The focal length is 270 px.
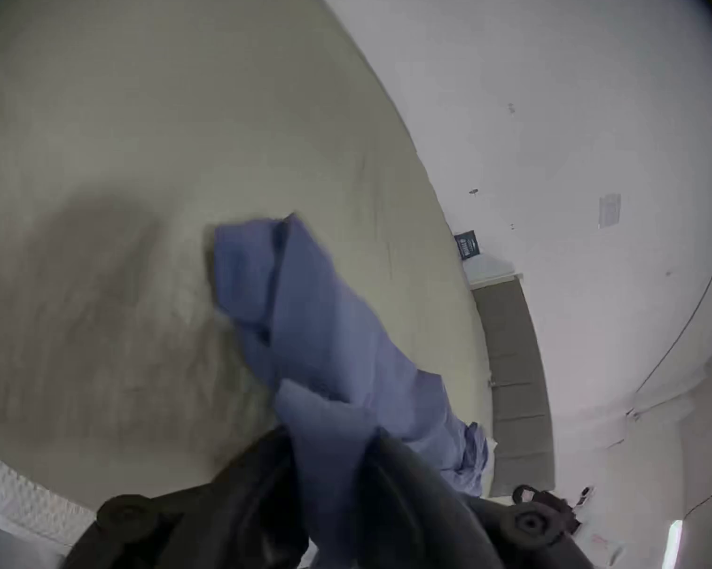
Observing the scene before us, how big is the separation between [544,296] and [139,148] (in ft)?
6.372

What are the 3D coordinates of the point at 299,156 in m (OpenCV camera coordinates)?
(-0.056, -0.133, 0.251)

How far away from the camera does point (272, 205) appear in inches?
7.84

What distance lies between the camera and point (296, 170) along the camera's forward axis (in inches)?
9.47

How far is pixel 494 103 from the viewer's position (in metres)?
0.839

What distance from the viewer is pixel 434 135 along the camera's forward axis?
3.274 ft

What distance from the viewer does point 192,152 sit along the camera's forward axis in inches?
5.50

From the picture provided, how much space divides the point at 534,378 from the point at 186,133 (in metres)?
1.314

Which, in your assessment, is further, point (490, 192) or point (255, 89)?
point (490, 192)

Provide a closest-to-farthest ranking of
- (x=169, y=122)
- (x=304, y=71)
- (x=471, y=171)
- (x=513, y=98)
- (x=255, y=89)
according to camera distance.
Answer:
(x=169, y=122), (x=255, y=89), (x=304, y=71), (x=513, y=98), (x=471, y=171)

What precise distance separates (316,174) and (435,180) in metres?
1.034

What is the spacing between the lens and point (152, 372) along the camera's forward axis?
95mm

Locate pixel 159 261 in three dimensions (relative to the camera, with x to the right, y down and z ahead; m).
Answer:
(-0.099, -0.013, 0.111)

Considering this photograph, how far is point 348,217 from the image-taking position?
1.032 feet

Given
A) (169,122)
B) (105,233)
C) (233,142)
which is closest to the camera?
(105,233)

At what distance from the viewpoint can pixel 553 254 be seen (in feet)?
4.242

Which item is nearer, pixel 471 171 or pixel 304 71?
pixel 304 71

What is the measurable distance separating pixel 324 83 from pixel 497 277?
1.408 m

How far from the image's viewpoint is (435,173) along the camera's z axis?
1.125 metres

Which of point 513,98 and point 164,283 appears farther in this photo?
point 513,98

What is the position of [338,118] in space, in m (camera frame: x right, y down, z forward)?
(-0.024, -0.277, 0.388)

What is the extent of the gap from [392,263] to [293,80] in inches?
12.00

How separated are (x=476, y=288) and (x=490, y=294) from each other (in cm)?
10.0
